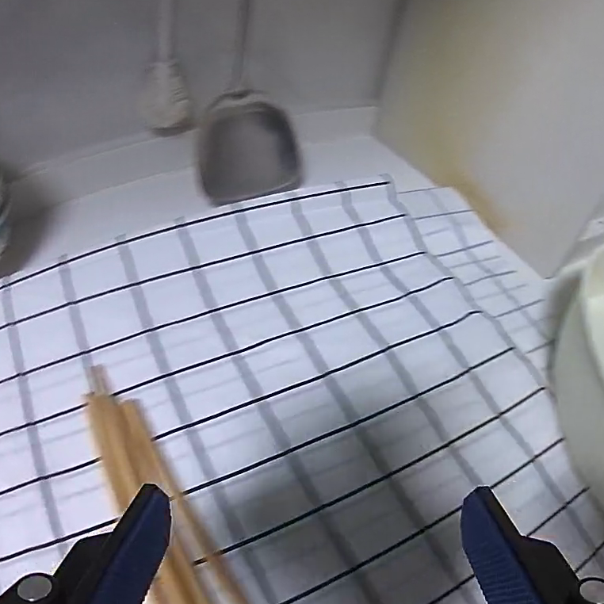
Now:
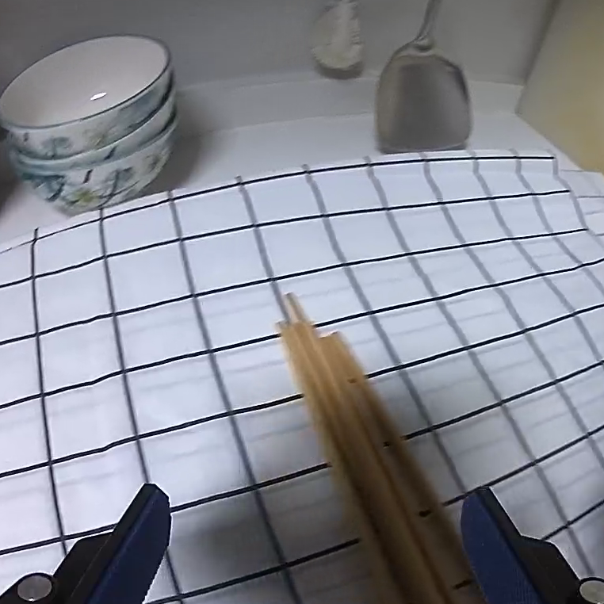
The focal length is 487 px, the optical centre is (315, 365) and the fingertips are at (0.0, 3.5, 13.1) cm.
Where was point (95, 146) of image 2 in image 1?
out of view
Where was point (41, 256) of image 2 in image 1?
out of view
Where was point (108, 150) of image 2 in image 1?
out of view
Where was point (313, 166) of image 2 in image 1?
[128, 235]
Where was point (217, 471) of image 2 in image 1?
[35, 526]
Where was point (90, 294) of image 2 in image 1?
out of view
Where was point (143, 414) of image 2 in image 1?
out of view
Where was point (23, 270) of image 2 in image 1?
out of view
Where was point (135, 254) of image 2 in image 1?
out of view
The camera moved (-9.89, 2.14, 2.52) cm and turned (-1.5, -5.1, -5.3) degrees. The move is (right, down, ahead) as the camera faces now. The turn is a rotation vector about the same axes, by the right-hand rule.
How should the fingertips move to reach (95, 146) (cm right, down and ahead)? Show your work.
In image 1: out of view, so can't triangulate
Estimated depth ~ 23.9 cm
Right of the camera ~ -12.7 cm
Down from the camera ~ -12.6 cm
Offset = (right, down, depth) - fingertips = (-12.7, -12.6, 23.9) - (0.0, 3.5, 13.1) = (-12.7, -16.1, 10.8) cm
Between the fingers? no
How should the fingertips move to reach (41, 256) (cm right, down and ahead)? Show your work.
In image 1: out of view, so can't triangulate
Estimated depth ~ 26.1 cm
Right of the camera ~ -16.9 cm
Down from the camera ~ -6.7 cm
Offset = (right, down, depth) - fingertips = (-16.9, -6.7, 26.1) - (0.0, 3.5, 13.1) = (-16.9, -10.2, 13.0) cm
Between the fingers? no
